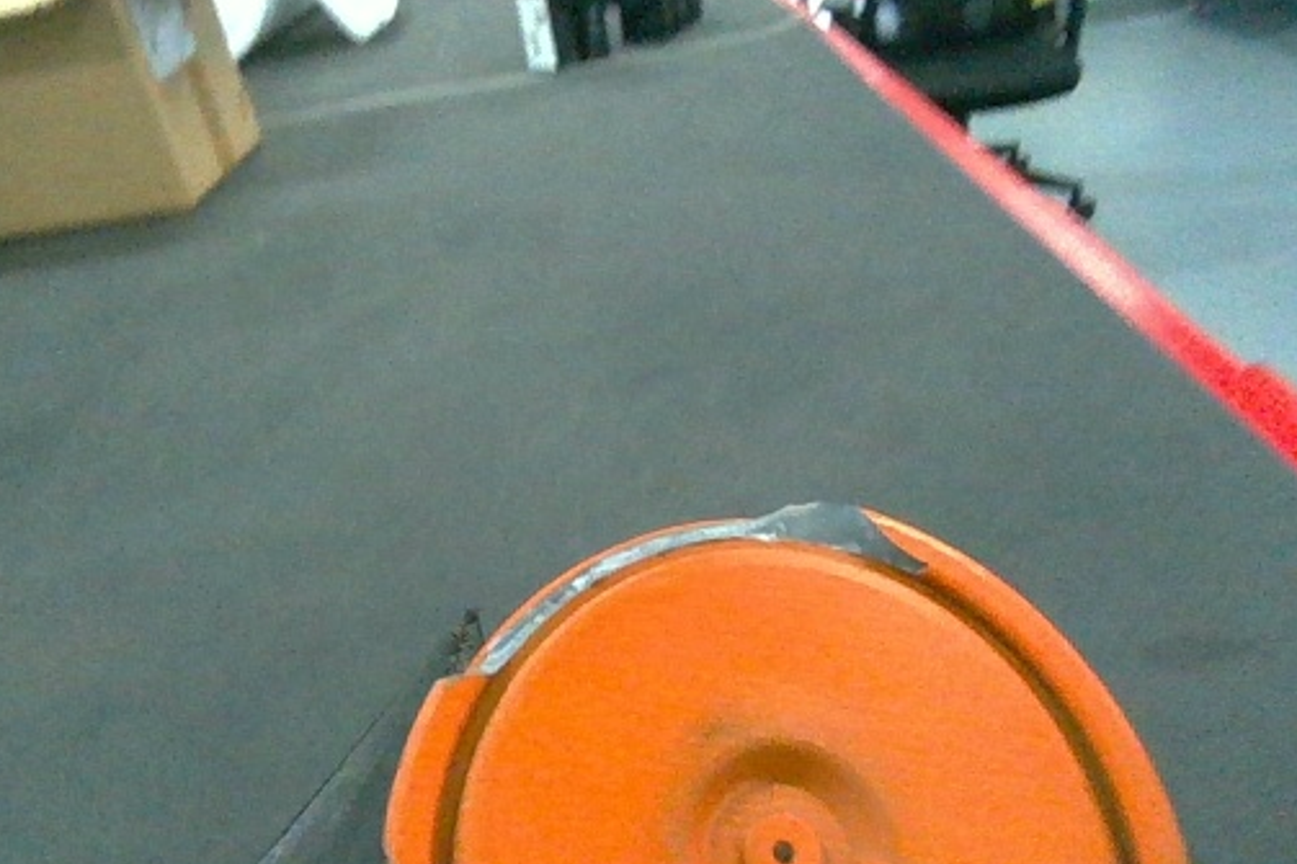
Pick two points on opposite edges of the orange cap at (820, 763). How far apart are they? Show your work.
Actual size ≈ 5.0 cm
Edge pixels: (403, 763), (1151, 763)
Size in the image = 1151 - 403 = 748 px
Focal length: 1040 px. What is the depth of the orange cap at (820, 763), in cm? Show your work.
Distance = focal length * actual size / size in the image = 1040 * 5.0 / 748 = 7.0 cm
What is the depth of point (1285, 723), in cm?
37.6
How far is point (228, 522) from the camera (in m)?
0.603
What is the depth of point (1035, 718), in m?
0.066
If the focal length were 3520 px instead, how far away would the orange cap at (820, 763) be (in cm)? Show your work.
Distance = focal length * actual size / size in the image = 3520 * 5.0 / 748 = 23.5 cm
